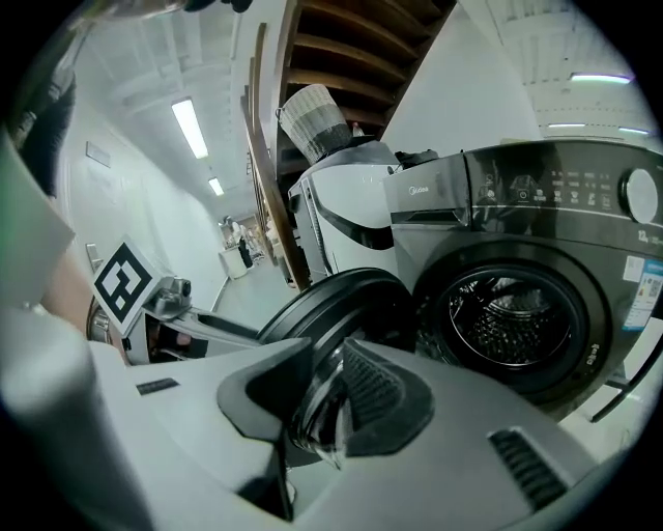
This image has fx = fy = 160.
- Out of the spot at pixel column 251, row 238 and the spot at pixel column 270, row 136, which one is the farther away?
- The spot at pixel column 251, row 238, it's more distant.
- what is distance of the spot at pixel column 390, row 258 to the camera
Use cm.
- Roughly 71 cm.
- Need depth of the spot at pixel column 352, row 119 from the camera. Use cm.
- Maybe 120 cm.
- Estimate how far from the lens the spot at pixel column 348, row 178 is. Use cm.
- 63 cm or so.
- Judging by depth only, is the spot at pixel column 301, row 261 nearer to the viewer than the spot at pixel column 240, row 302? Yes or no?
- Yes
